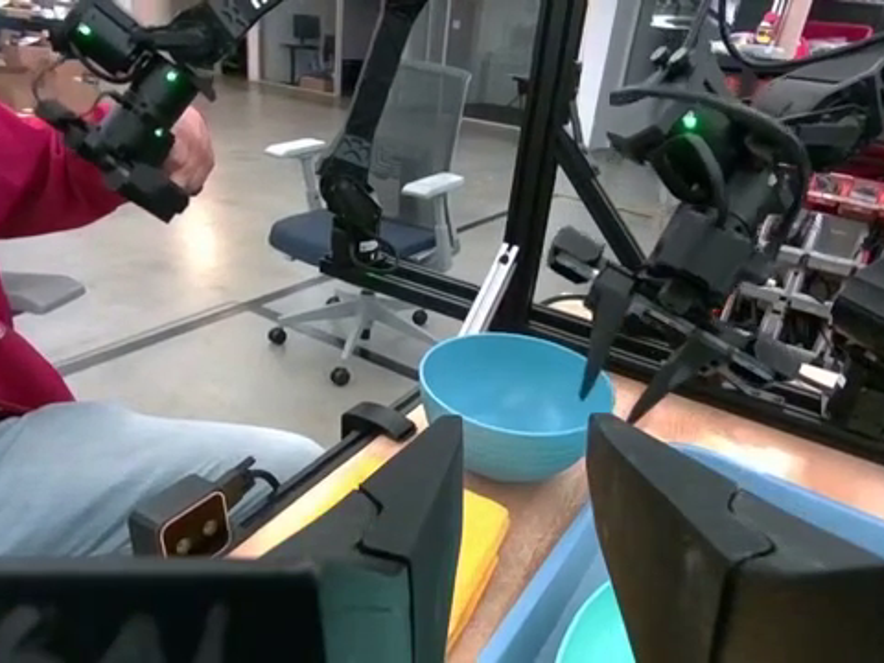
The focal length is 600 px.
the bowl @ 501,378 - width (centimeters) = 14.1
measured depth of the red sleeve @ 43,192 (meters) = 0.689
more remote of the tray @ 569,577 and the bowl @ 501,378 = bowl
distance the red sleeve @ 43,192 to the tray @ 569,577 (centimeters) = 71.6
